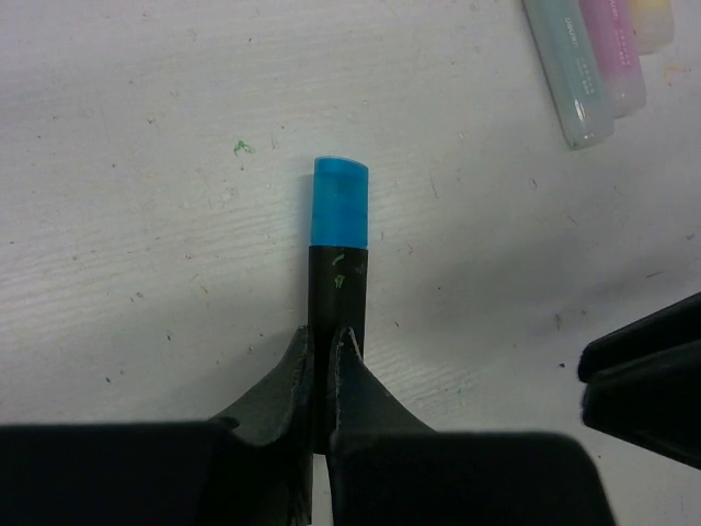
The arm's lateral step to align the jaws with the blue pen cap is 0.2 cm to the right.
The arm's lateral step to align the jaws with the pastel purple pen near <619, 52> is 13.3 cm to the right.
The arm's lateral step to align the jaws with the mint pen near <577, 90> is 10.9 cm to the right.
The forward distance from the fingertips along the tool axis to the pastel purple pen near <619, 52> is 12.7 cm.
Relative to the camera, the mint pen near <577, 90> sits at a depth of 19.3 cm.
